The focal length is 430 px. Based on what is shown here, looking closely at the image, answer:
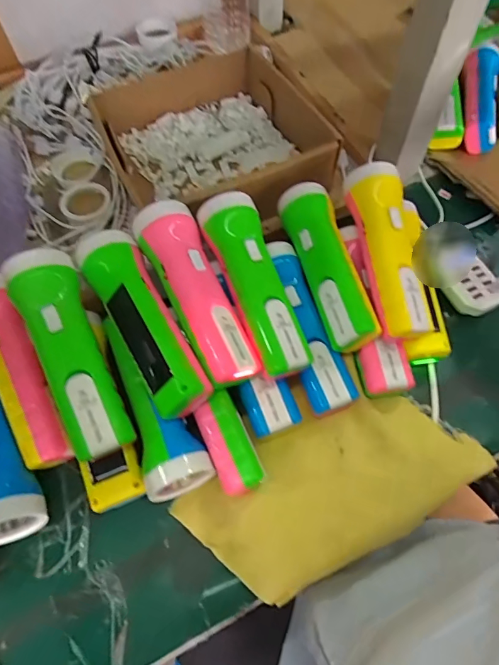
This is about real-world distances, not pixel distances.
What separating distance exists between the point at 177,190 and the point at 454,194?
12.74 inches

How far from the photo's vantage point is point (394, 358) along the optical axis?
0.366m

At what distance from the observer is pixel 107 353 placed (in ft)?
1.225

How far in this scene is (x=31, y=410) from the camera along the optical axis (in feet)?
1.097

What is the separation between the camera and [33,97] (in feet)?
1.821

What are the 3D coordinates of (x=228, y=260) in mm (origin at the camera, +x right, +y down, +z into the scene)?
(-17, -60, 364)

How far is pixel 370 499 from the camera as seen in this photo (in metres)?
0.344

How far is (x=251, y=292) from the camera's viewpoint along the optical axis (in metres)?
0.353

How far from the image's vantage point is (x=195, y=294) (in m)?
0.349

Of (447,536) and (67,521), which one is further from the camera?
(447,536)

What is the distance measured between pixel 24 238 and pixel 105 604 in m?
0.358

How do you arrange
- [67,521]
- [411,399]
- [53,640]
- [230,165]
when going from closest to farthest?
1. [53,640]
2. [67,521]
3. [411,399]
4. [230,165]

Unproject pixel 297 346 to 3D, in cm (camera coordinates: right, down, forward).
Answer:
(3.9, 1.1, 33.6)

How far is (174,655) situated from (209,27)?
2.404 ft

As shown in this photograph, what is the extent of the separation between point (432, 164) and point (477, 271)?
6.75 inches

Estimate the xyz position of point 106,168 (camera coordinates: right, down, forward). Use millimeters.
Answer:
(-158, -183, 492)

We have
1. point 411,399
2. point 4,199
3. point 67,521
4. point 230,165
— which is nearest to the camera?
point 67,521

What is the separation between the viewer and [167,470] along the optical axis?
0.315 metres

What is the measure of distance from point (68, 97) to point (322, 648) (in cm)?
65.7

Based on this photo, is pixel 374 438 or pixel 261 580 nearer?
pixel 261 580

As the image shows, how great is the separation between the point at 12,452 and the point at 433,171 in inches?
20.75

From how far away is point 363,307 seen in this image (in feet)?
1.167

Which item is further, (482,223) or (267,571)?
(482,223)
